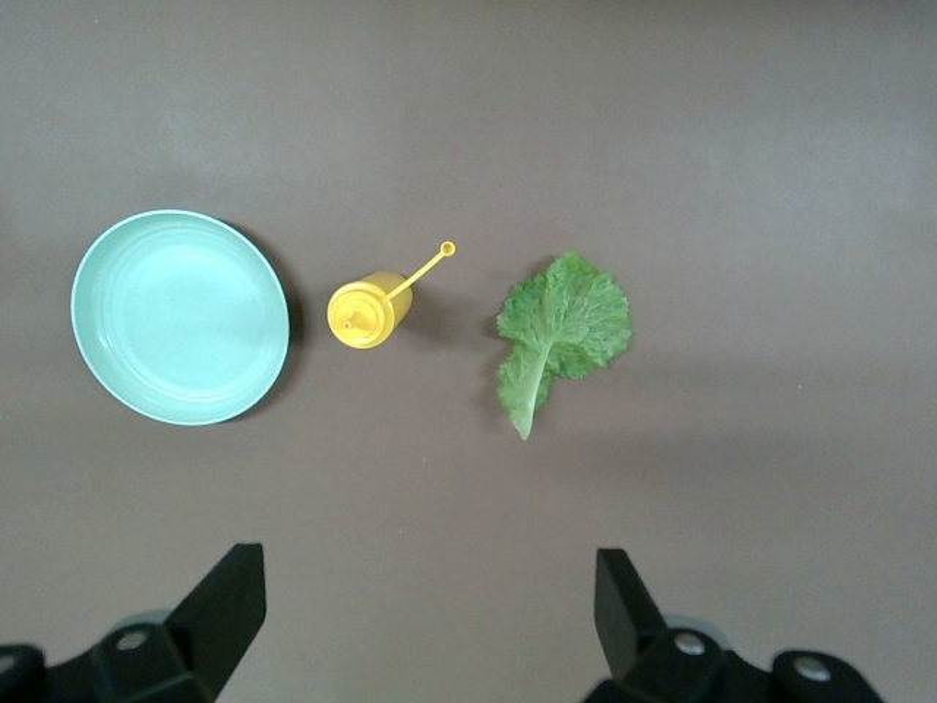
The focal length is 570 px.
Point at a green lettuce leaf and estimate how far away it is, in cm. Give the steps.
Position in the image: (564, 318)
Edges: (498, 382), (614, 280)
Span in the image = sqrt((614 - 498)**2 + (382 - 280)**2) = 154 px
Real span ~ 14.3 cm
Depth = focal length * real span / span in the image = 570 * 14.3 / 154 = 52.9 cm
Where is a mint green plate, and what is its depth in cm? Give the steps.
Position in the image: (180, 321)
Edges: (100, 237), (261, 398)
Span in the image = sqrt((261 - 100)**2 + (398 - 237)**2) = 228 px
Real span ~ 20.0 cm
Depth = focal length * real span / span in the image = 570 * 20.0 / 228 = 50.0 cm
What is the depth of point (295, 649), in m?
0.615
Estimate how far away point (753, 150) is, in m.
0.512
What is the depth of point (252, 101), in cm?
50.1
